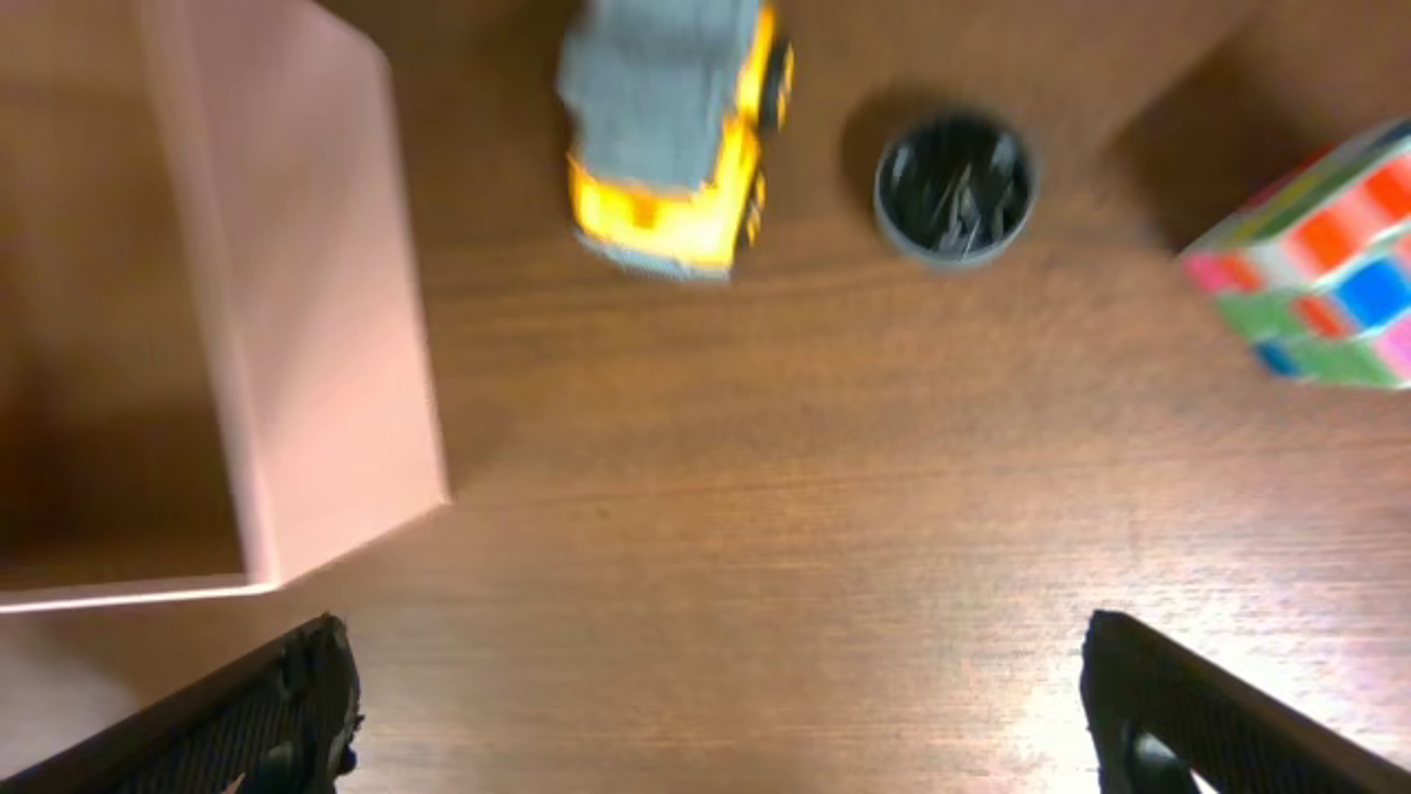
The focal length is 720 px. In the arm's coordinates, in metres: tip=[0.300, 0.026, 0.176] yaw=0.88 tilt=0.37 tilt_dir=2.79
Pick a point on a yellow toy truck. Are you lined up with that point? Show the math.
Yellow toy truck: at (677, 65)
Where the gripper would land: (762, 448)
Offset right in the picture: about -0.022 m
Offset up in the picture: about 0.118 m
Picture right, in the arm's axes = (cos(yaw), sin(yaw)) = (cos(0.88), sin(0.88)) = (0.637, 0.771)
Picture up, in the arm's axes = (-sin(yaw), cos(yaw)) = (-0.771, 0.637)
Move = offset right * picture right + offset up * picture up = -0.022 * (0.637, 0.771) + 0.118 * (-0.771, 0.637) = (-0.105, 0.058) m
Goal = tip + move = (0.300, 0.026) + (-0.105, 0.058) = (0.195, 0.084) m
Length of the move = sqrt((-0.105)^2 + 0.058^2) = 0.120 m
Lined up (within 0.02 m)? 0.120 >= 0.02, so no
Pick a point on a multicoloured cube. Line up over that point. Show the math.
Multicoloured cube: at (1301, 265)
Where the gripper would land: (762, 448)
Offset right in the picture: about 0.149 m
Offset up in the picture: about 0.063 m
Picture right, in the arm's axes = (cos(yaw), sin(yaw)) = (cos(0.88), sin(0.88)) = (0.637, 0.771)
Picture up, in the arm's axes = (-sin(yaw), cos(yaw)) = (-0.771, 0.637)
Move = offset right * picture right + offset up * picture up = 0.149 * (0.637, 0.771) + 0.063 * (-0.771, 0.637) = (0.046, 0.155) m
Goal = tip + move = (0.300, 0.026) + (0.046, 0.155) = (0.346, 0.181) m
Length of the move = sqrt(0.046^2 + 0.155^2) = 0.162 m
Lined up already (within 0.02 m)? 0.162 >= 0.02, so no
